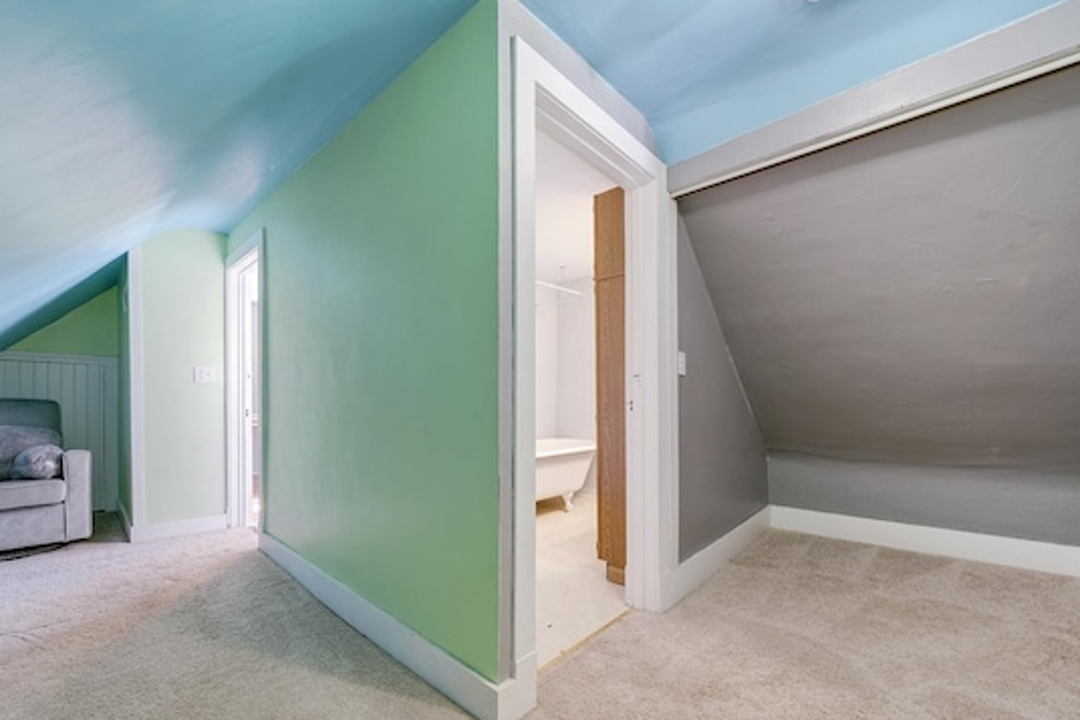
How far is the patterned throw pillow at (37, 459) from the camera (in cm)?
269.3
